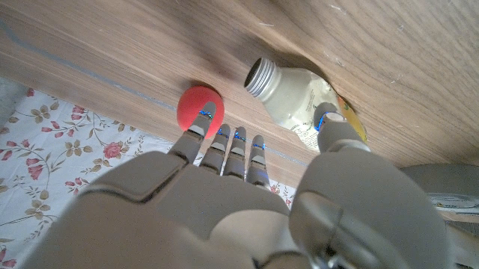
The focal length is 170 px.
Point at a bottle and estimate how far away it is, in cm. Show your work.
Position in the image: (290, 89)
Edge pixels: (289, 129), (325, 81)
Size in the image = sqrt((325 - 289)**2 + (129 - 81)**2) = 60 px
Physical size ~ 5.5 cm
Depth = focal length * physical size / size in the image = 170 * 5.5 / 60 = 15.6 cm
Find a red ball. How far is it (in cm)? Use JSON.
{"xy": [198, 94], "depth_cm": 24.6}
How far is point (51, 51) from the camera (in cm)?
28.8
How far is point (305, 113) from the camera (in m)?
0.151
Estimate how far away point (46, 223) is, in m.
0.430
